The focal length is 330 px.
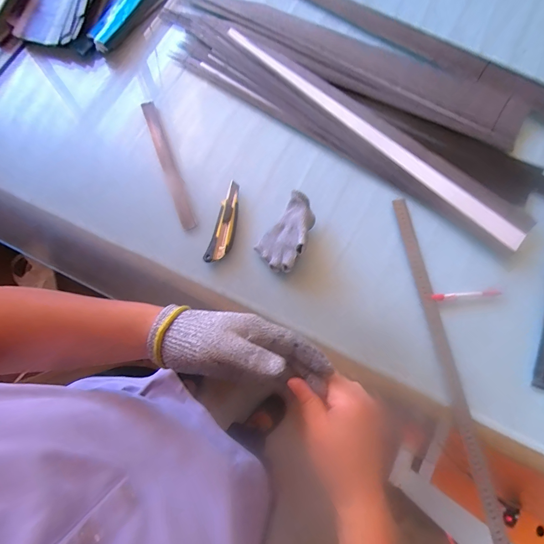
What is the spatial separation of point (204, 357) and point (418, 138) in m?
0.69

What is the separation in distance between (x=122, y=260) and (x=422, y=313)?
568mm

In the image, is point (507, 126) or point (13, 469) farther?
point (507, 126)

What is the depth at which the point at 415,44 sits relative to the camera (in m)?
0.82

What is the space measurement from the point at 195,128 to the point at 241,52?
0.23 metres

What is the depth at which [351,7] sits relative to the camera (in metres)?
0.84

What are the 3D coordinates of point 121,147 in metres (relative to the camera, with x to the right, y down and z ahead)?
(-0.319, -0.265, 0.710)

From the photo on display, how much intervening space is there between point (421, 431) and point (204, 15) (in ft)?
4.51

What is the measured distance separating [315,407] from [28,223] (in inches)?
24.75

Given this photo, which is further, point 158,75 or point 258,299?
point 158,75

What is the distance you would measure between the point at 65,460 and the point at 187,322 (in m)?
0.13

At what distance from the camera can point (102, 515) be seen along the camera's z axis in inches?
8.23

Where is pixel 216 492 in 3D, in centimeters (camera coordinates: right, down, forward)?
(-5.4, 21.7, 32.5)

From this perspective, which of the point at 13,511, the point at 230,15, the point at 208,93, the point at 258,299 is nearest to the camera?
the point at 13,511

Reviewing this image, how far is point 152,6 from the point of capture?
0.81 m

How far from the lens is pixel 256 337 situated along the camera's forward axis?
305 millimetres

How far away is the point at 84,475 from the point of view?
0.22 meters

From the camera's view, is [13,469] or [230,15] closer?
[13,469]

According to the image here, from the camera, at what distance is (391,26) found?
838mm

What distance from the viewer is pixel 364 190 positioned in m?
0.68

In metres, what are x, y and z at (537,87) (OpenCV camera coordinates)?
(0.594, -0.412, 0.754)

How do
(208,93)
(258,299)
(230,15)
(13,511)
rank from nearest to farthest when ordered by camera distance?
(13,511) → (258,299) → (208,93) → (230,15)

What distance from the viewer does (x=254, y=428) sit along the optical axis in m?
1.22
